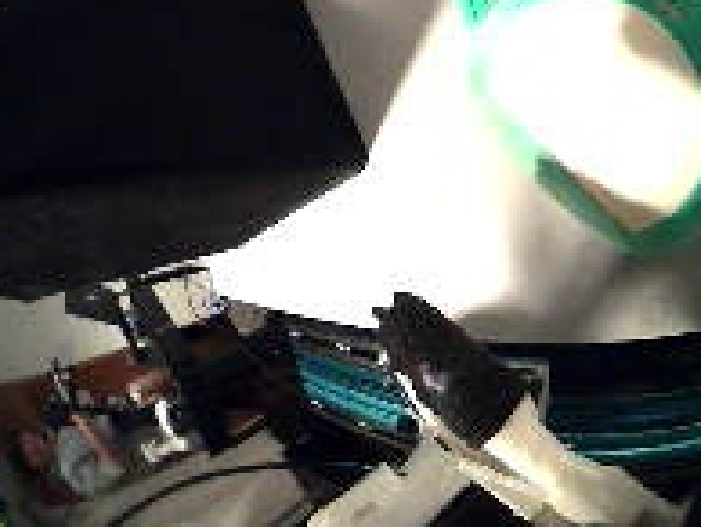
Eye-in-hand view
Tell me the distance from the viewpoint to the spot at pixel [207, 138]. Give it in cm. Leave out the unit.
11.3
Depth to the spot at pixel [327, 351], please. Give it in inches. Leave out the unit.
15.4
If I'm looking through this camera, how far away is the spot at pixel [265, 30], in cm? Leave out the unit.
14.9
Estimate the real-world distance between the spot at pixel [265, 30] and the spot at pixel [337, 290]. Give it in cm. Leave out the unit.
23.5
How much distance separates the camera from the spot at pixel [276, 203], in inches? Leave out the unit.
8.2
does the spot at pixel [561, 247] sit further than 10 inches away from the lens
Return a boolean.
false
